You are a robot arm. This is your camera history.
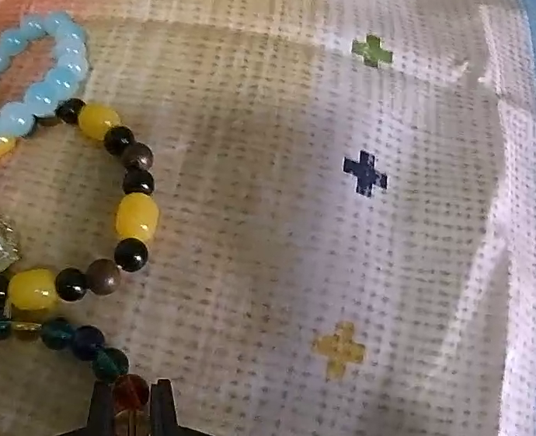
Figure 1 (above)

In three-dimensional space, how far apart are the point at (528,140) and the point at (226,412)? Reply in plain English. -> Taking depth into account, the point at (528,140) and the point at (226,412) are 156mm apart.
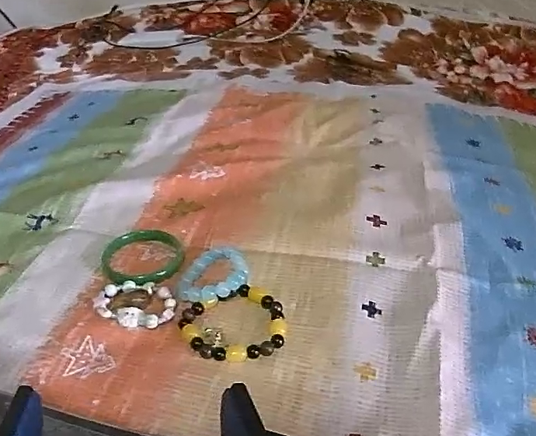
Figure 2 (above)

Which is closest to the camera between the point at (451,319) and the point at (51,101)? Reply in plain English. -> Comparing the point at (451,319) and the point at (51,101), the smaller distance from the camera belongs to the point at (451,319).
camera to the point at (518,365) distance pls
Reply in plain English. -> The z-distance from the camera to the point at (518,365) is 309mm.
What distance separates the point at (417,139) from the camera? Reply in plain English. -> The distance between the camera and the point at (417,139) comes out to 603mm.
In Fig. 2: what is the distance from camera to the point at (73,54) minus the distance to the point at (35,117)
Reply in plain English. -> The point at (73,54) sits deeper in the scene than the point at (35,117), by 246mm.
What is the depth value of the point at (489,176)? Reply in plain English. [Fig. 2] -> The point at (489,176) lies at roughly 528mm from the camera.
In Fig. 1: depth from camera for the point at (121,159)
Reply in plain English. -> The range from the camera to the point at (121,159) is 150mm.
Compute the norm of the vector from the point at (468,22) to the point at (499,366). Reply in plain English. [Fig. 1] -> Going straight from the point at (468,22) to the point at (499,366) covers 152mm.
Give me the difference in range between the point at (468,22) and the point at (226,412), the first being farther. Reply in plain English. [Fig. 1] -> The depth of the point at (468,22) minus the depth of the point at (226,412) comes out to 82mm.
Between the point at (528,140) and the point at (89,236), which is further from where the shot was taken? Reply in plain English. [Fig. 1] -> In terms of distance to the camera, between the point at (89,236) and the point at (528,140) the larger belongs to the point at (528,140).
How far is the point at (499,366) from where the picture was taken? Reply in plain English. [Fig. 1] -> From where the picture was taken, the point at (499,366) is about 132mm away.
